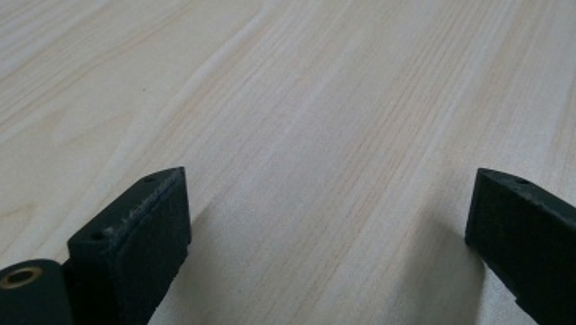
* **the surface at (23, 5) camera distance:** 155 mm.
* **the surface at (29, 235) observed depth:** 105 mm.
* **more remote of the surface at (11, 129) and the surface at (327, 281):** The surface at (11, 129).
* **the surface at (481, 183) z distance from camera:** 83 mm.
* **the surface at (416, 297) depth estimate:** 94 mm.
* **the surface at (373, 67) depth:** 134 mm.
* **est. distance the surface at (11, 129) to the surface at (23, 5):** 69 mm.
